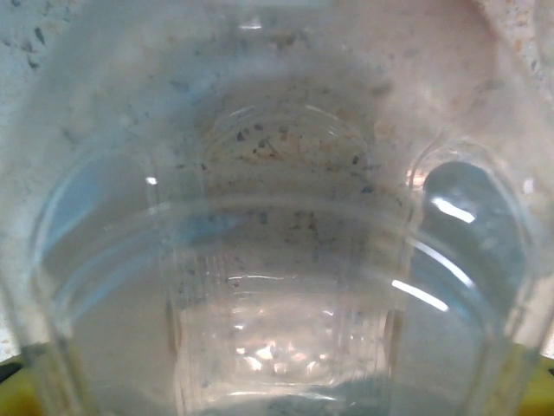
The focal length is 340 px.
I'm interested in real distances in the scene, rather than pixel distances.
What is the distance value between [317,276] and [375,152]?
0.04 metres

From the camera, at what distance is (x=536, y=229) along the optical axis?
87mm

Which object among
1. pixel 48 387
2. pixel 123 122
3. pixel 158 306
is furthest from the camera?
pixel 158 306

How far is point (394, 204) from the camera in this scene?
0.09 metres

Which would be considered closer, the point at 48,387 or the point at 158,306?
the point at 48,387

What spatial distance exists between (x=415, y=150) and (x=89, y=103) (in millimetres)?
76

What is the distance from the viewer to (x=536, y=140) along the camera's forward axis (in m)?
0.08

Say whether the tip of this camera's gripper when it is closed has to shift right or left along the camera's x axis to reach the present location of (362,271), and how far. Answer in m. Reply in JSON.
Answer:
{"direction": "right", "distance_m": 0.023}

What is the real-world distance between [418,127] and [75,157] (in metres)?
0.08

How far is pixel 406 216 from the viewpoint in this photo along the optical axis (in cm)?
8.7

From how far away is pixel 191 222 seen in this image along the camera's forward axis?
89mm

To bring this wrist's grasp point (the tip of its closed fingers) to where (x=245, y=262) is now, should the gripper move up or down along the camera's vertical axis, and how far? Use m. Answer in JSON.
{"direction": "up", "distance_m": 0.019}

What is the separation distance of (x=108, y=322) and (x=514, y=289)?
4.61 inches

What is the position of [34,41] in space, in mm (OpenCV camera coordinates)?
(-52, -35, 71)

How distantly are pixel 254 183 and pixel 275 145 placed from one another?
0.036 ft

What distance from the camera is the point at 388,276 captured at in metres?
0.10

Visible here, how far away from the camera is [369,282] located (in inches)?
3.76

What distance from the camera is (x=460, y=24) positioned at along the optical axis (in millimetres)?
68

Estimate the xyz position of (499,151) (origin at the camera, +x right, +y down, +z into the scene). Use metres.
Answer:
(0.053, -0.013, 0.079)

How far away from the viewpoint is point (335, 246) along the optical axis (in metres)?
0.09

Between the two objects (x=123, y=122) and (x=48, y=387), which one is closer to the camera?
(x=48, y=387)

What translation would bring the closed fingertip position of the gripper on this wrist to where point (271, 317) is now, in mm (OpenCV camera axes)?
(-3, -1, 8)

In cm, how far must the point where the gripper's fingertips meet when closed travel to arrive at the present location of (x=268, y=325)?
1.0

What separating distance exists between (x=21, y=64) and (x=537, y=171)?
12.1 cm

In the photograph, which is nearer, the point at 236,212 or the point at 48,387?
the point at 48,387

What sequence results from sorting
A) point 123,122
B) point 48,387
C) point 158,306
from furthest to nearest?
1. point 158,306
2. point 123,122
3. point 48,387

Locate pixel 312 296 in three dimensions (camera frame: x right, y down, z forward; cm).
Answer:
(1.0, 2.6, 9.8)
